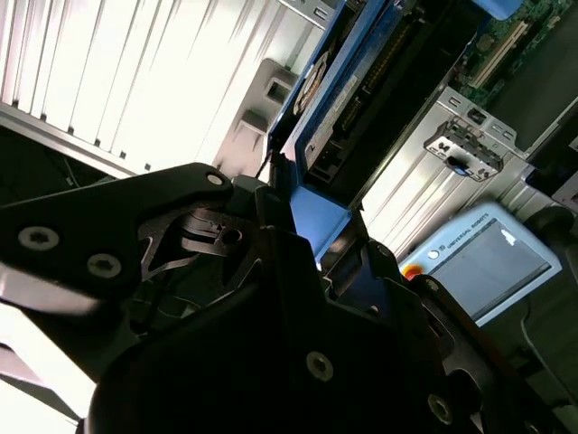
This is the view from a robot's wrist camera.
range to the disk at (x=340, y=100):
13 centimeters
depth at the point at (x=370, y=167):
13 centimeters
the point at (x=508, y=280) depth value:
63 centimeters
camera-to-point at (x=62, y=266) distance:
6 centimeters
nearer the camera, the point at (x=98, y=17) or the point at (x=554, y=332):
the point at (x=98, y=17)
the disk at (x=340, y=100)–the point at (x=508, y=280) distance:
64 centimeters
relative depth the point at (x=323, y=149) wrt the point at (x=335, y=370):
6 centimeters
